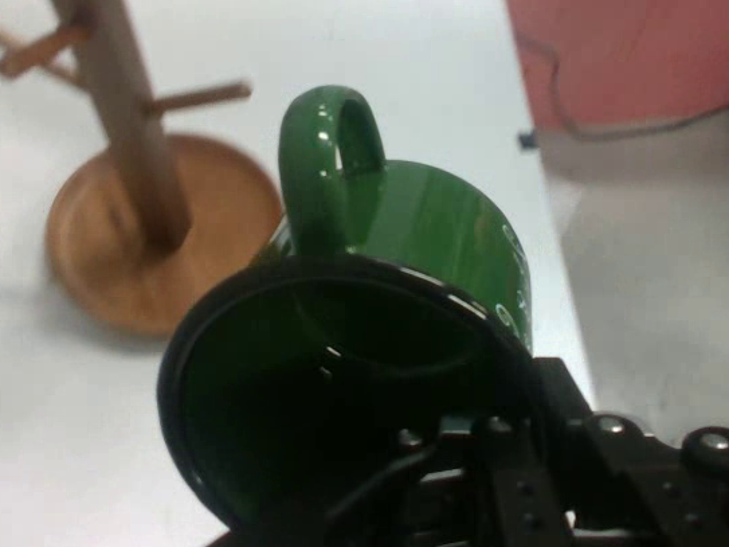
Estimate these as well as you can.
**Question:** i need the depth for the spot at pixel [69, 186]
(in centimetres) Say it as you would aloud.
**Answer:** Fifty-three centimetres.

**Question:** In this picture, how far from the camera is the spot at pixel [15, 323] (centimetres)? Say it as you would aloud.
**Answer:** Fifty-one centimetres.

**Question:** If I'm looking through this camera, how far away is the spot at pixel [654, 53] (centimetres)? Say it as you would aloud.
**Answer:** One hundred twenty-three centimetres.

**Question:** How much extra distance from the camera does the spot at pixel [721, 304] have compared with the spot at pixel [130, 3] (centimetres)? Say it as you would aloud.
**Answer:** Fifty-eight centimetres.

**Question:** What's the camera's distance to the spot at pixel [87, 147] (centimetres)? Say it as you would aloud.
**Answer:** Fifty-eight centimetres.

